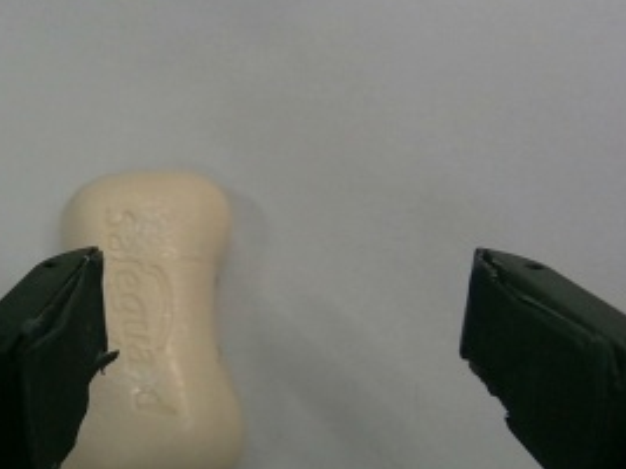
true distance the spot at pixel x=137, y=73 to the spot at pixel x=507, y=219:
14.7 cm
depth at the spot at pixel x=552, y=228:
19.0 cm
camera-to-spot at pixel x=137, y=73 distance:
19.2 cm
farther target (the spot at pixel x=357, y=402, the spot at pixel x=592, y=139):
the spot at pixel x=592, y=139
range to the spot at pixel x=599, y=181:
20.0 cm
estimated 3D distance, the spot at pixel x=357, y=402 to the spot at pixel x=599, y=181:
12.0 cm
the spot at pixel x=592, y=139 / the spot at pixel x=552, y=228 distance:
4.2 cm
